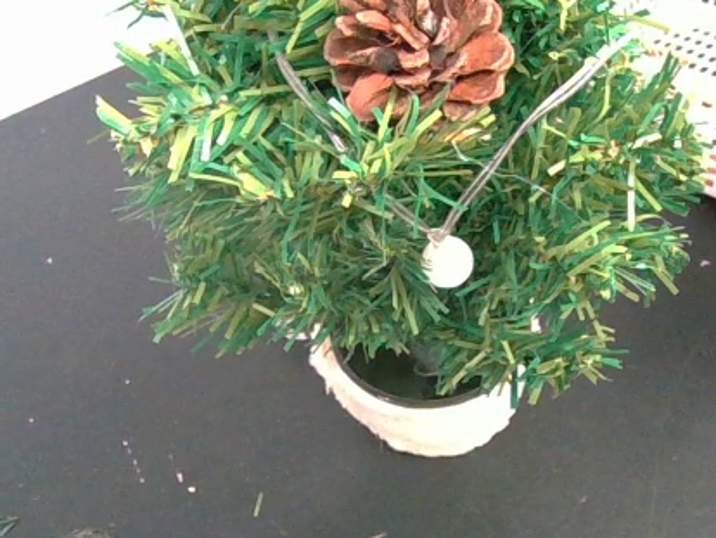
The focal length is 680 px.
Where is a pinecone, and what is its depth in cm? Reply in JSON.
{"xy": [417, 33], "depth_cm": 14.9}
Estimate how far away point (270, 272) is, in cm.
19.9
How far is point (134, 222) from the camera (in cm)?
47.7
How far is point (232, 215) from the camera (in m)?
0.21
